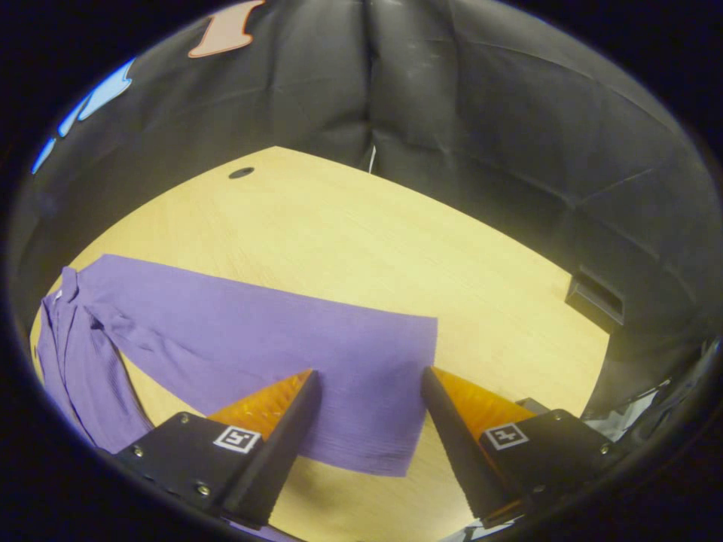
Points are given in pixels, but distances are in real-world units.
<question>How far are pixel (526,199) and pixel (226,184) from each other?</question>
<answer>The distance from pixel (526,199) to pixel (226,184) is 56.5 cm.</answer>
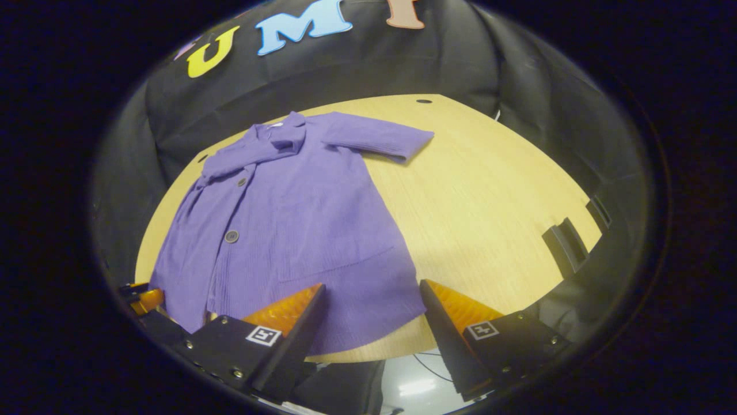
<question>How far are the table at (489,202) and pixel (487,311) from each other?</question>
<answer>The distance from the table at (489,202) to pixel (487,311) is 15.4 cm.</answer>
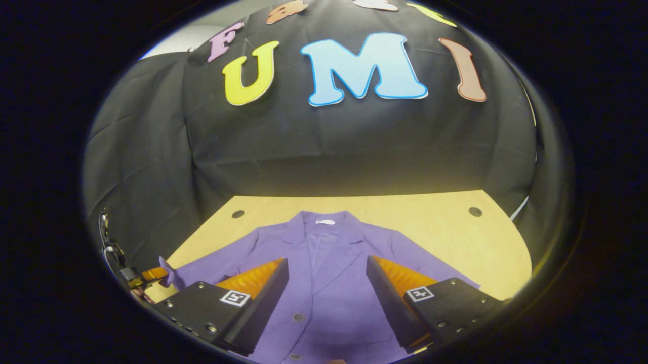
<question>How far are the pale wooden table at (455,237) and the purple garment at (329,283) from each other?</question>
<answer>The distance from the pale wooden table at (455,237) to the purple garment at (329,283) is 32.6 cm.</answer>
